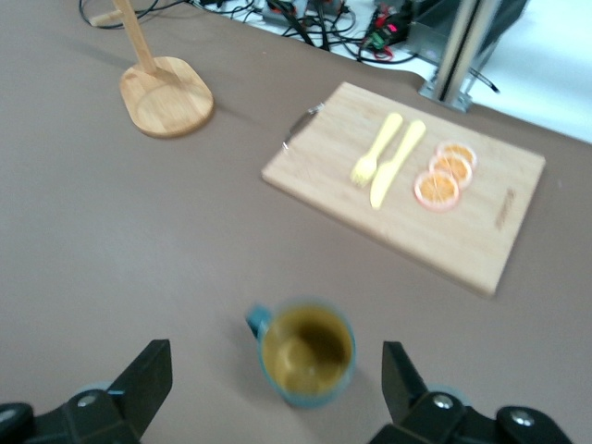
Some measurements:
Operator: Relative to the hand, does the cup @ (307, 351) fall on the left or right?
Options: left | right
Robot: right
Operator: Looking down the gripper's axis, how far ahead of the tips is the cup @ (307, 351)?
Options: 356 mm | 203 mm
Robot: 203 mm
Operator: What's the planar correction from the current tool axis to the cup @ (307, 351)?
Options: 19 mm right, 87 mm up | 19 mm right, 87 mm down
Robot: 19 mm right, 87 mm down
